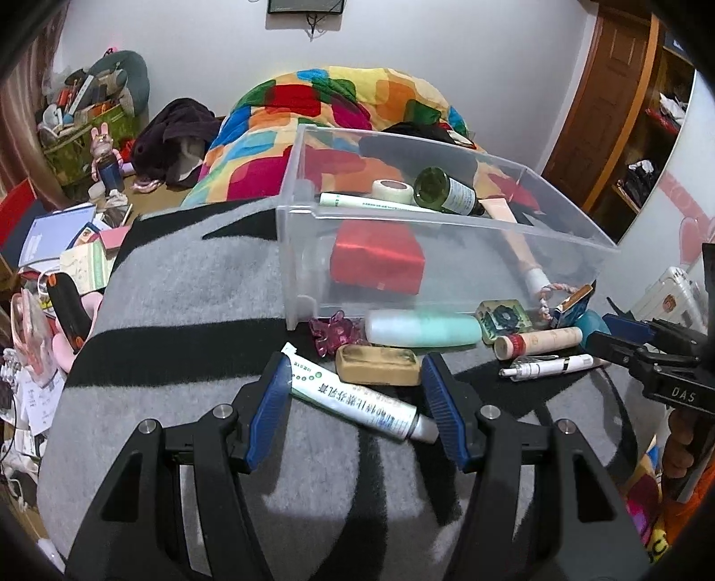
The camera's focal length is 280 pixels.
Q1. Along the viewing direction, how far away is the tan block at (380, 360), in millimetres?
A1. 120 millimetres.

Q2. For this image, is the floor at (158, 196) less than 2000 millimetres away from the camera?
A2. Yes.

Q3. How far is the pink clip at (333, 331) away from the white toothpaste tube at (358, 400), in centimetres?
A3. 4.1 centimetres.

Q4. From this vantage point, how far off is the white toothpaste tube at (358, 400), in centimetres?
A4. 11.4 centimetres.

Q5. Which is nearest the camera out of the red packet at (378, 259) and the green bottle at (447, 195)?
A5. The red packet.

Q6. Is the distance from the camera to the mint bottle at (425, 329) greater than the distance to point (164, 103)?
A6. No.

